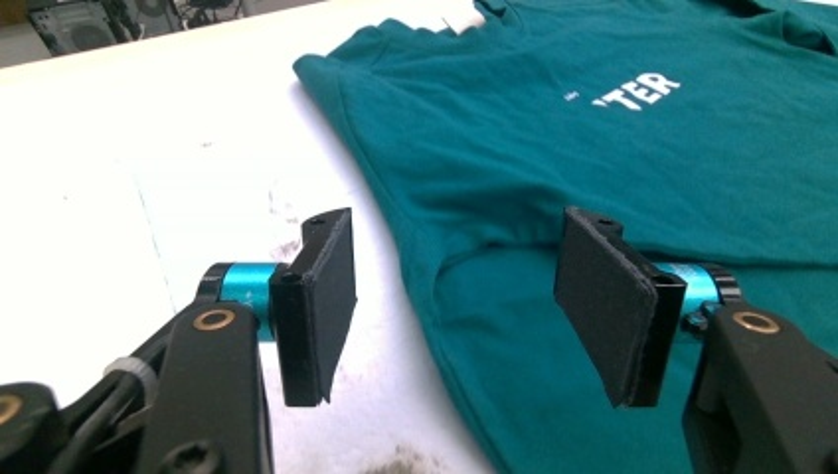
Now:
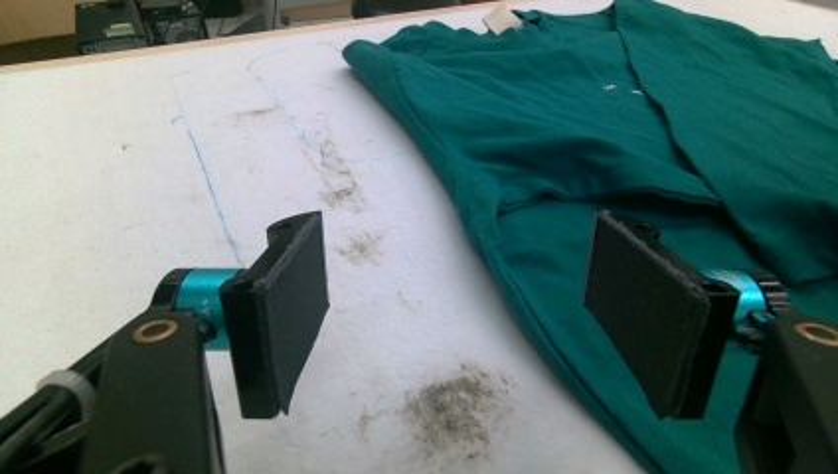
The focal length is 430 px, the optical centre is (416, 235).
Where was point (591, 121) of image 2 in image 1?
[547, 144]
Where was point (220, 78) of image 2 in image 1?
[165, 99]
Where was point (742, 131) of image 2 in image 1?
[699, 149]
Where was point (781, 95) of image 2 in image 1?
[745, 100]
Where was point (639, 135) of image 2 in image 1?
[594, 160]
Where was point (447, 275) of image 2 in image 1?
[389, 344]
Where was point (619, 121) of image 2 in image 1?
[576, 143]
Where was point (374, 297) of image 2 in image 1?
hidden
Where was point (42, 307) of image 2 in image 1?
out of view
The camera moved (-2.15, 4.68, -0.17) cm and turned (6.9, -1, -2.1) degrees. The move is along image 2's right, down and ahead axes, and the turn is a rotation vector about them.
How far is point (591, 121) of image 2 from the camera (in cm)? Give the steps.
Same point in image 1: (547, 144)
Lens distortion: small
Without the rotation = (547, 144) rotated by (-6.9, 1, 2.1) degrees = (555, 202)
Disparity in y = 202 - 121 = 81 px
Pixels from centre = 202 - 235 = -33 px
Depth = (focal length × move down - pixels from centre × move ahead) / disparity = (430 × 4.68 - (-33) × (-0.17)) / 81 = (2012.4 - 5.61) / 81 = 2006.79 / 81 = 24.8 cm
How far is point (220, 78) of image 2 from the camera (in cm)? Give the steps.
Same point in image 1: (165, 99)
Lens distortion: small
Without the rotation = (165, 99) rotated by (-6.9, 1, 2.1) degrees = (186, 147)
Disparity in y = 147 - 78 = 69 px
Pixels from centre = 147 - 235 = -88 px
Depth = (focal length × move down - pixels from centre × move ahead) / disparity = (430 × 4.68 - (-88) × (-0.17)) / 69 = (2012.4 - 14.96) / 69 = 1997.44 / 69 = 28.9 cm
